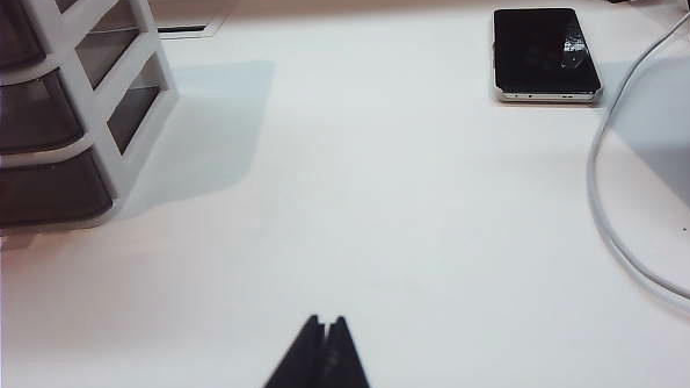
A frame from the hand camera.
Operator: Check whether the phone lies right of the TCP. Answer yes or no.
Robot: Yes.
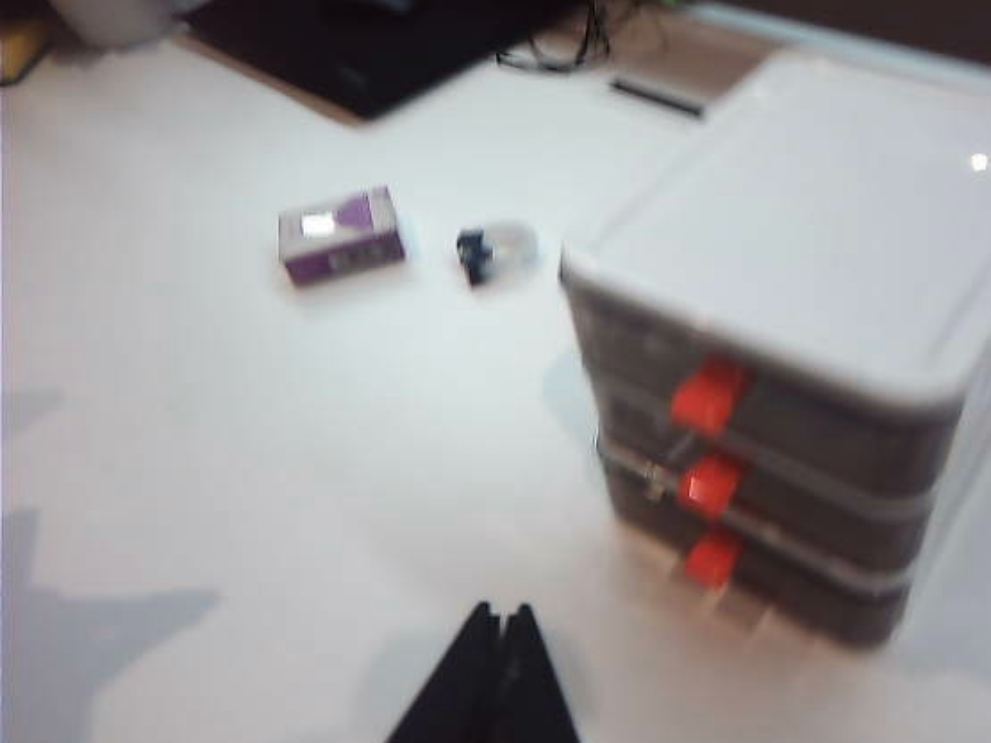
Operator: Check whether the drawer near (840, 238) lies right of the TCP. Answer yes or no.
Robot: Yes.
